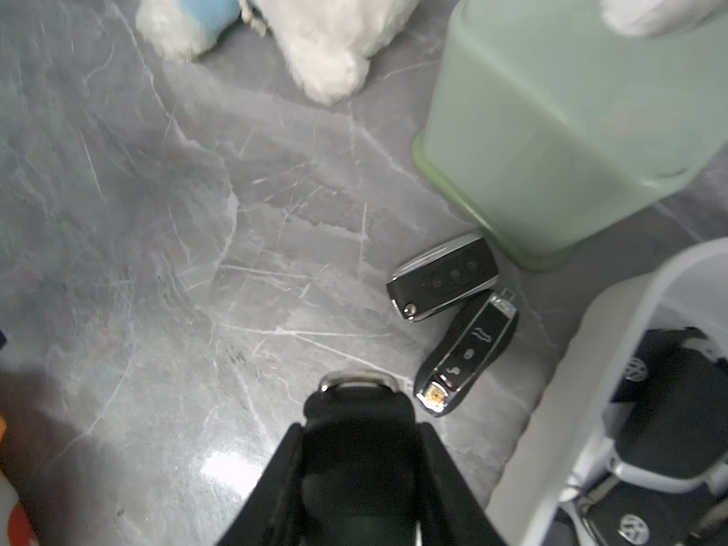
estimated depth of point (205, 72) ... 234 mm
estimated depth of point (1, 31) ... 254 mm
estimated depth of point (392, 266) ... 206 mm
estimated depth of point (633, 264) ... 196 mm
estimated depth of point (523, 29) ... 118 mm
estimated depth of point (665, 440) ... 160 mm
